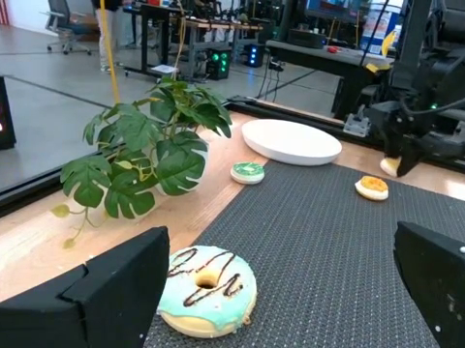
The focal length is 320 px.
how much do we shift the wrist sideways to center the fingers on the pale donut at pixel <207, 300>
I need it in cm.
=> 4.2 left
Seen from my wrist camera, is the pale donut at pixel <207, 300> above or below my line, and how far in cm?
=> 10.7 down
Estimate how much forward motion is left before the fingertips come level with the pale donut at pixel <207, 300>. I need it in cm.
=> 8.8
